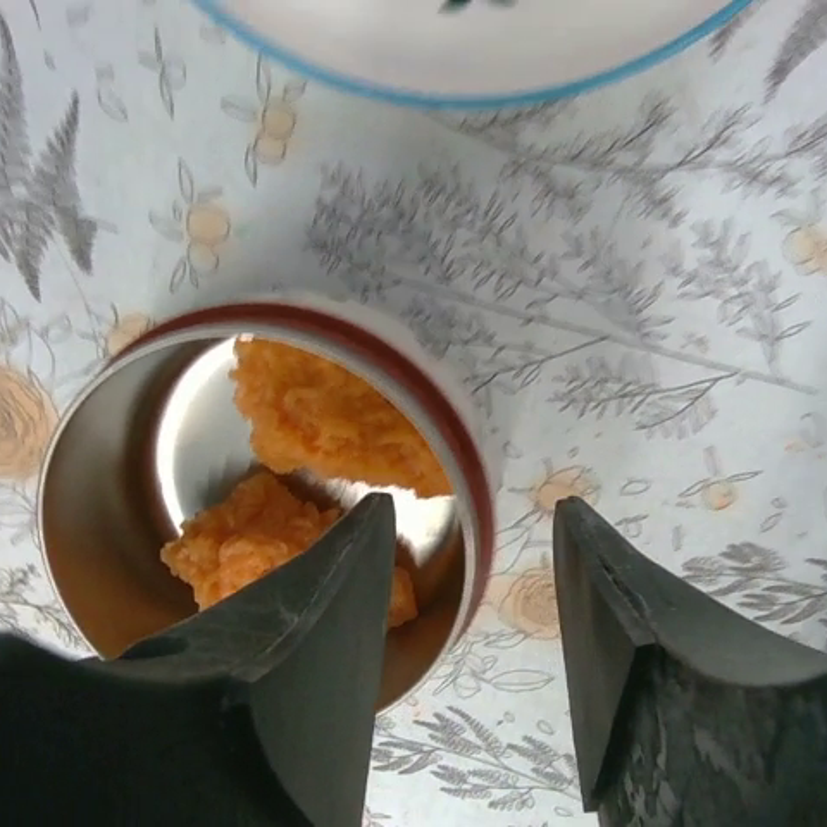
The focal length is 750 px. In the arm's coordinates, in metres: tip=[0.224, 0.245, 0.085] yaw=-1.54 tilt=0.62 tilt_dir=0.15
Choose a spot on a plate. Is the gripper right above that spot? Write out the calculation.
Plate: at (422, 52)
Spot straight below the gripper: (485, 461)
Error right in the image ≈ -0.019 m
Error up in the image ≈ 0.099 m
Image right, in the arm's axes = (cos(yaw), sin(yaw)) = (cos(-1.54), sin(-1.54)) = (0.031, -1.000)
Image up, in the arm's axes = (-sin(yaw), cos(yaw)) = (1.000, 0.031)
Move = error right × image right + error up × image up = -0.019 × (0.031, -1.000) + 0.099 × (1.000, 0.031) = (0.098, 0.022) m
Target = tip + move = (0.224, 0.245) + (0.098, 0.022) = (0.322, 0.267) m
Length of the move = √(0.098² + 0.022²) = 0.100 m
Lined up (within 0.02 m)? 0.100 ≥ 0.02, so no
